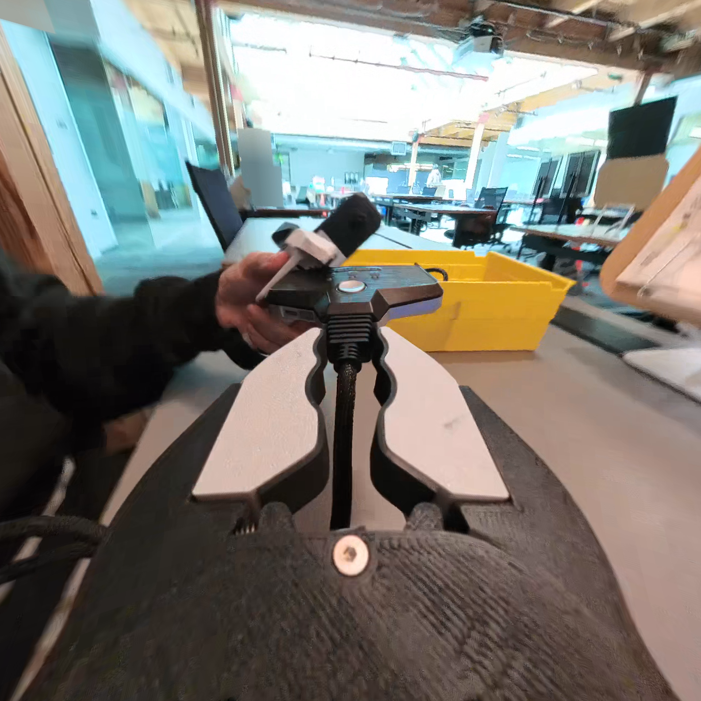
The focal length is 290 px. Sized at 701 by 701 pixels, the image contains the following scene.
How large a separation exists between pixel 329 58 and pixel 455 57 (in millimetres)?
1953

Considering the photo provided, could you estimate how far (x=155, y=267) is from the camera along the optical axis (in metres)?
3.599

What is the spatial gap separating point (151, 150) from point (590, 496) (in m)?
6.459

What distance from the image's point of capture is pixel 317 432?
77 mm

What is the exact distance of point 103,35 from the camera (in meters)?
3.524

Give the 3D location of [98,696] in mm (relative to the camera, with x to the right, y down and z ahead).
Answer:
(-31, 43, 37)

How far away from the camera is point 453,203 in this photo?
16.078 feet

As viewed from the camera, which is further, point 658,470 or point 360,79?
point 360,79

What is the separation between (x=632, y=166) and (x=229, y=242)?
1.968 m

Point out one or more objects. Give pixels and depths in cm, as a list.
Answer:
- table [569,398]: 32.4 cm

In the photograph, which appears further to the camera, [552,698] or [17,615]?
[17,615]

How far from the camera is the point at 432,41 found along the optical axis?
4312 mm

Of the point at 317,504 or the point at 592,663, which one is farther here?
the point at 317,504

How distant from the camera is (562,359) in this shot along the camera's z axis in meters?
0.404

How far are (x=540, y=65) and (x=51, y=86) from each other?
23.044 feet

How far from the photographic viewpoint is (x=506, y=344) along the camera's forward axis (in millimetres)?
409

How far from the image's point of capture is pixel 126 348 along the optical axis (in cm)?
30.1

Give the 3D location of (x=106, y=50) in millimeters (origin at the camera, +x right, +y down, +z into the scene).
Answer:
(-3054, -3752, 3675)
